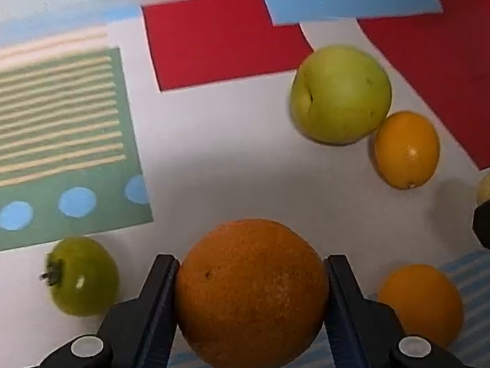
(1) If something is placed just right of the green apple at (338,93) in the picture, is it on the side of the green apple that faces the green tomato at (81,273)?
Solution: no
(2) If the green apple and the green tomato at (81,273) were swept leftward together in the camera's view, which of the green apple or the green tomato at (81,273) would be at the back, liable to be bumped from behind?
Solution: the green apple
